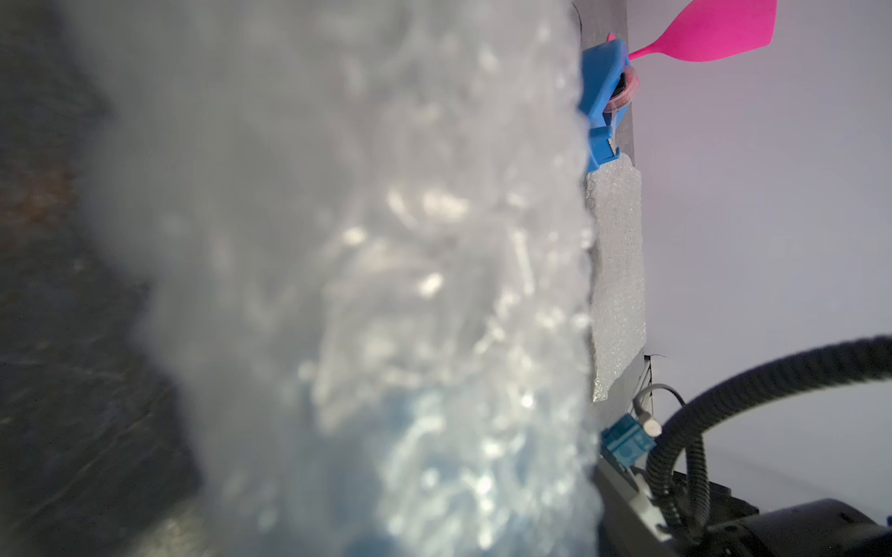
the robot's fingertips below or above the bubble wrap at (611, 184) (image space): below
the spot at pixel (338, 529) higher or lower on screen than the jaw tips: lower
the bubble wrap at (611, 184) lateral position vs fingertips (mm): right 218
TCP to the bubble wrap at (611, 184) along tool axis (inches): 14.4
